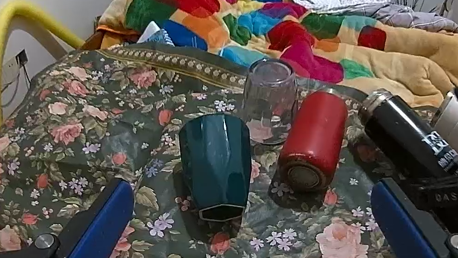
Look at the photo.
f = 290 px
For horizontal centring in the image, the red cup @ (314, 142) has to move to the left.
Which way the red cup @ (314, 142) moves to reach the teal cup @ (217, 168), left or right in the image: left.
